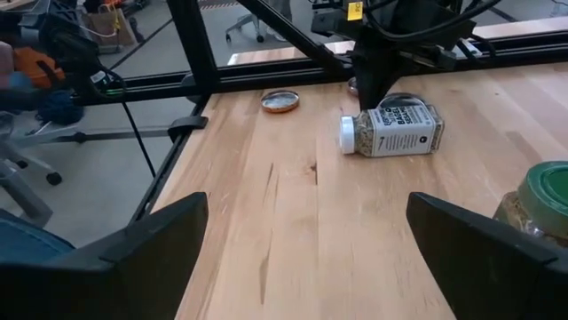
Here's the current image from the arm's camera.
On which side, left or right, of the fingers is the green lid @ 543,188? Right
How far left/right must the TCP travel to sit in line with the white cap @ 348,127? 6.4 cm right
How far does the hand need to go straight ahead to be even with the white cap @ 348,127? Approximately 22.3 cm
